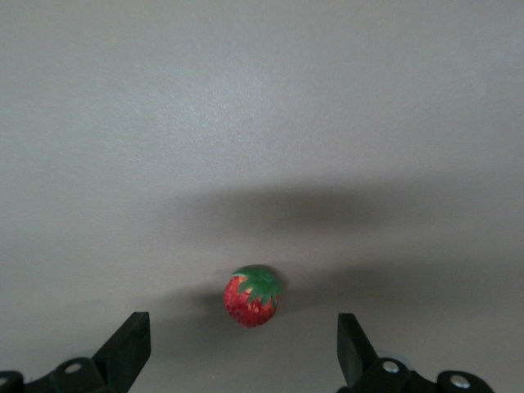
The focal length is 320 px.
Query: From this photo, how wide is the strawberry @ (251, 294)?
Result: Approximately 3.0 cm
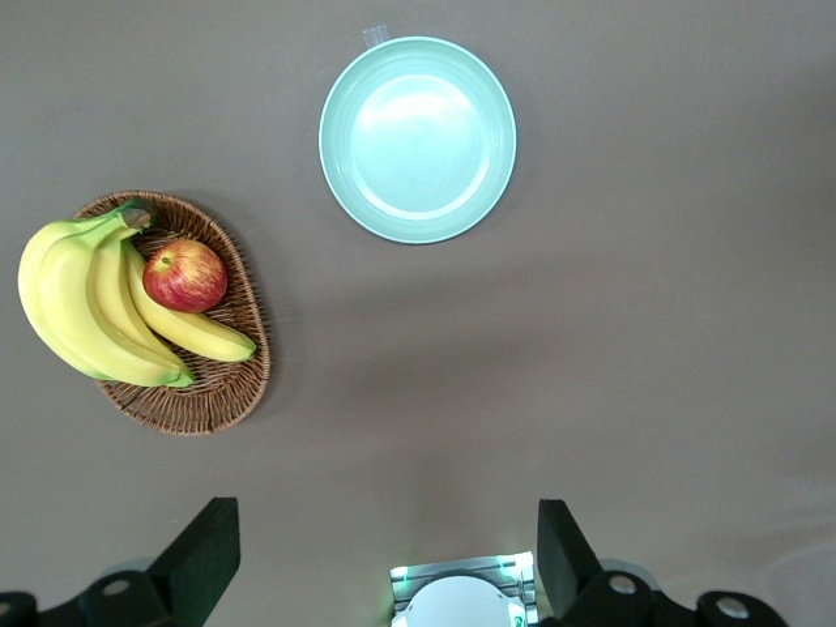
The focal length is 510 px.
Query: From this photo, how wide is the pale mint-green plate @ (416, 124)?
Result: Approximately 19.6 cm
